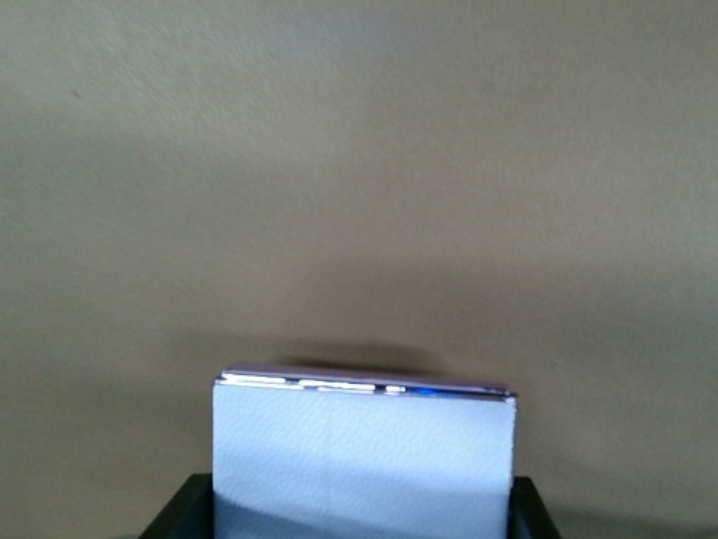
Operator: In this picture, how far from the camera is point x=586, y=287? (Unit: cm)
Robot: Looks like 16.0 cm.
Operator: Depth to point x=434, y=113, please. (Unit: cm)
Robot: Depth: 15.7 cm.
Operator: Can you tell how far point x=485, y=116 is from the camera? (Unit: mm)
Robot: Around 156 mm.
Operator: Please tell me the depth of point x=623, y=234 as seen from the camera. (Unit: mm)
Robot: About 157 mm.
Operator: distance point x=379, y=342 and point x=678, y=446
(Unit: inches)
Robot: Looks like 3.9 in.
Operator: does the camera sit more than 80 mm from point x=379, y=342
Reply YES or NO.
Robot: YES
